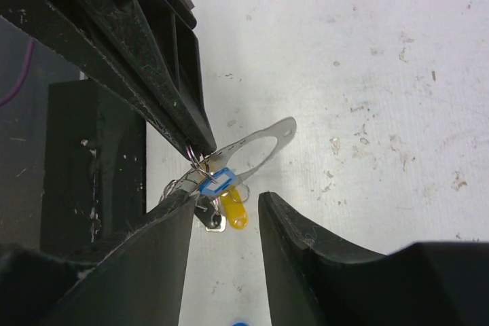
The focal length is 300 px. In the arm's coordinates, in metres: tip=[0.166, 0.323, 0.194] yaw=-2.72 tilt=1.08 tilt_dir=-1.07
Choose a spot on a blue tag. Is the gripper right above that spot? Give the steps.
Blue tag: at (213, 188)
Spot straight below the gripper: (249, 212)
Error right in the image ≈ -0.007 m
Error up in the image ≈ 0.006 m
Image right, in the arm's axes = (cos(yaw), sin(yaw)) = (cos(-2.72), sin(-2.72)) = (-0.912, -0.409)
Image up, in the arm's axes = (-sin(yaw), cos(yaw)) = (0.409, -0.912)
Move = error right × image right + error up × image up = -0.007 × (-0.912, -0.409) + 0.006 × (0.409, -0.912) = (0.009, -0.003) m
Target = tip + move = (0.166, 0.323) + (0.009, -0.003) = (0.175, 0.320) m
Distance to move = √(0.009² + (-0.003)²) = 0.009 m
Lined up (within 0.02 m)? 0.009 < 0.02, so yes
